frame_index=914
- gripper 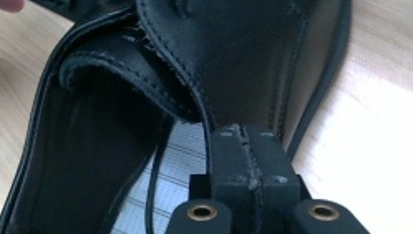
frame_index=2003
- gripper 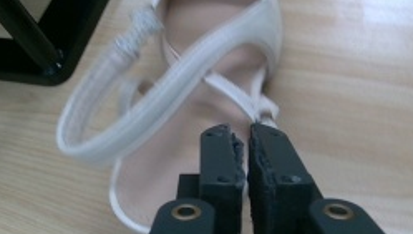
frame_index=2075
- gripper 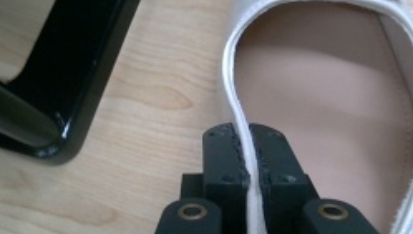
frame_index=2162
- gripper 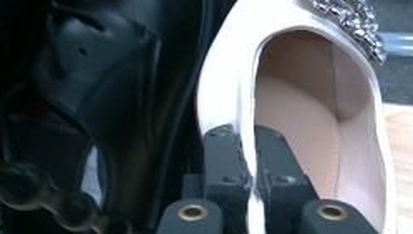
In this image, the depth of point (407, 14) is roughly 1220 millimetres.
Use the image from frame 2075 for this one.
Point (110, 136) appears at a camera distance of 167 millimetres.
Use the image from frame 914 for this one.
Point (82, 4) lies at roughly 165 millimetres from the camera.
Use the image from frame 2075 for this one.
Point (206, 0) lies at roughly 184 millimetres from the camera.
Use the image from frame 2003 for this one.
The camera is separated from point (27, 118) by 236 millimetres.
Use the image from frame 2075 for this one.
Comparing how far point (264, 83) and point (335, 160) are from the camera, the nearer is point (335, 160).
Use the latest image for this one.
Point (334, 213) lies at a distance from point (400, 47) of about 1263 millimetres.
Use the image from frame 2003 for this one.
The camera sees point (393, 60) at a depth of 212 millimetres.
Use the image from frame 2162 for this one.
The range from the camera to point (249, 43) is 124 millimetres.
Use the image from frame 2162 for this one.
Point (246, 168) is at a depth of 88 millimetres.
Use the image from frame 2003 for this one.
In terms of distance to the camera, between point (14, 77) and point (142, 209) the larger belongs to point (14, 77).
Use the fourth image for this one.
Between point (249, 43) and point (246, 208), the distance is 64 millimetres.
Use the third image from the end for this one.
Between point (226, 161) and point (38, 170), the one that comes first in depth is point (226, 161).
